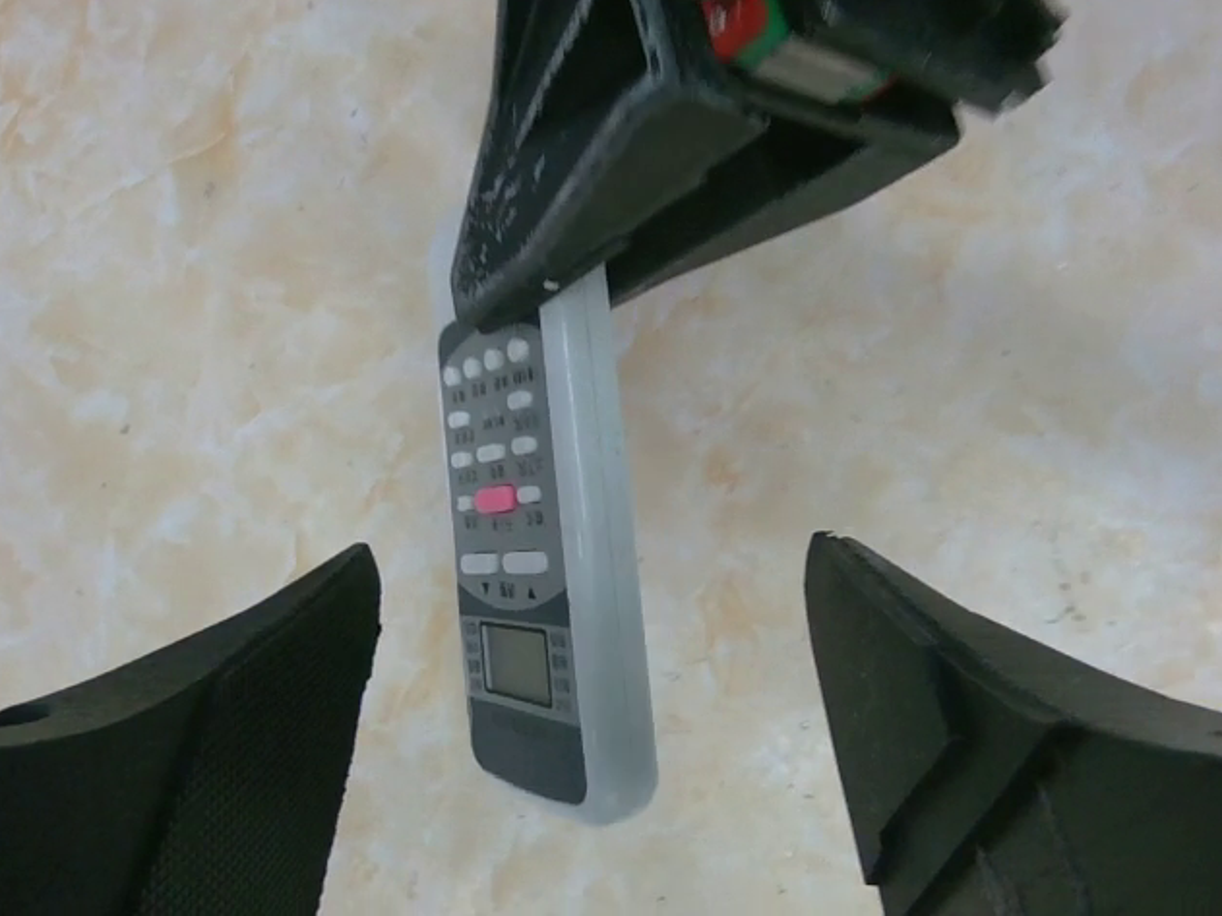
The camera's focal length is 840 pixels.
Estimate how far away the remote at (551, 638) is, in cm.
16.2
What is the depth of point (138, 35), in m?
0.351
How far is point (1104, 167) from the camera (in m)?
0.290
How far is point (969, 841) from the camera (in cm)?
8.6
